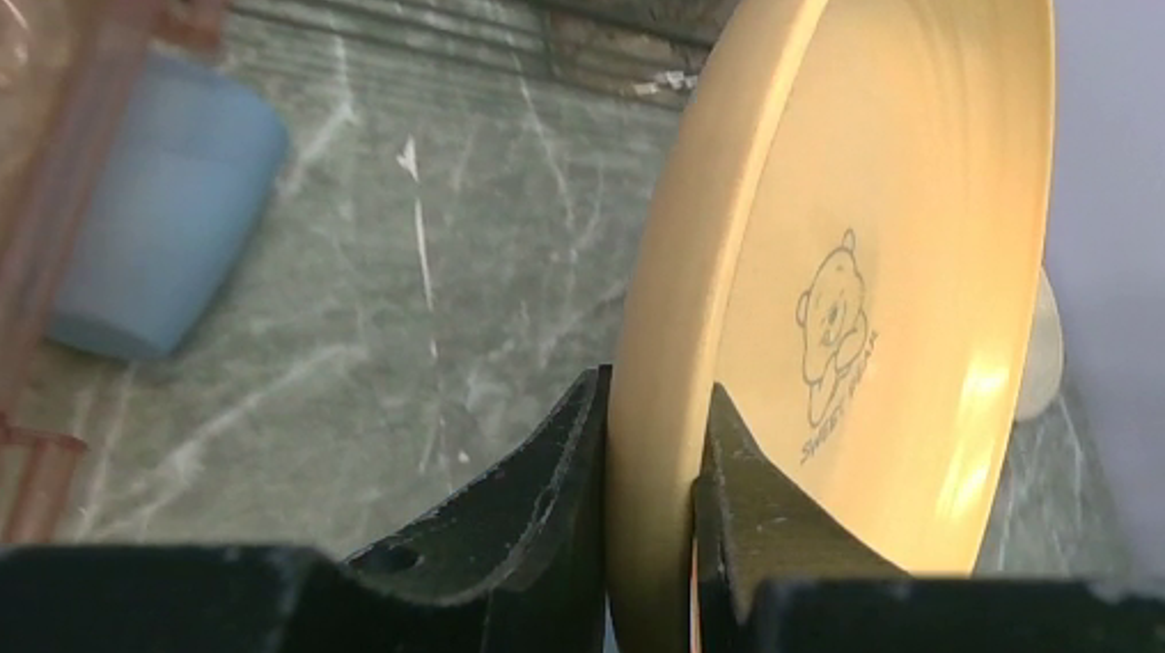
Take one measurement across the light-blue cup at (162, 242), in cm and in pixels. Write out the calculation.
True size: about 11.6 cm
Endpoints: (118, 358), (226, 78)
Apparent size = sqrt((226 - 118)^2 + (358 - 78)^2) = 300 px
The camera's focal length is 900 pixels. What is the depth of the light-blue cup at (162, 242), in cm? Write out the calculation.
Distance from the camera = focal length * true size / apparent size = 900 * 11.6 / 300 = 34.8 cm
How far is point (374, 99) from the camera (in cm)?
47.8
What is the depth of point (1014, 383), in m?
0.263
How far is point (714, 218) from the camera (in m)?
0.106
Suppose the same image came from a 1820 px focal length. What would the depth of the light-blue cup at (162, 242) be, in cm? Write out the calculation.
Distance from the camera = focal length * true size / apparent size = 1820 * 11.6 / 300 = 70.4 cm
